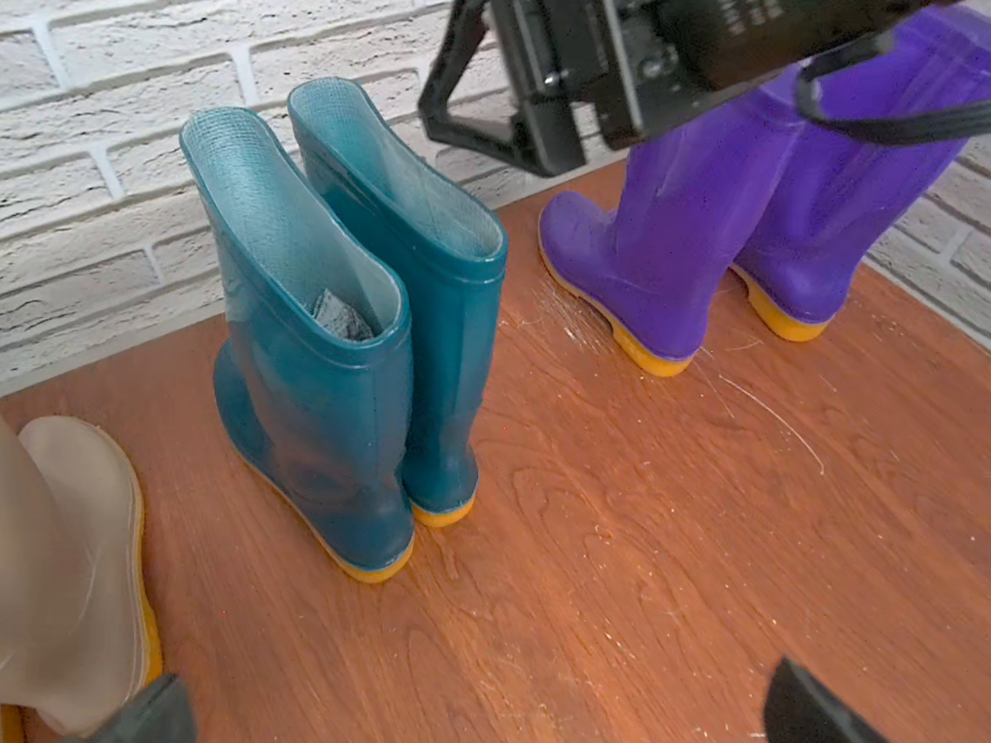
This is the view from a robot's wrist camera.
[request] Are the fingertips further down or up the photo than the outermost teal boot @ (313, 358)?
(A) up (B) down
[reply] (B) down
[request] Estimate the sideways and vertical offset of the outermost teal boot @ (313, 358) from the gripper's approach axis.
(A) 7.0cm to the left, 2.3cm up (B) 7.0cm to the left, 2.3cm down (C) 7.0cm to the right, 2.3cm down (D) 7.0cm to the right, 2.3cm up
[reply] (B) 7.0cm to the left, 2.3cm down
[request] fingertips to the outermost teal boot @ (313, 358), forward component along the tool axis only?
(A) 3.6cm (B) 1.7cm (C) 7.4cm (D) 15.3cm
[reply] (D) 15.3cm
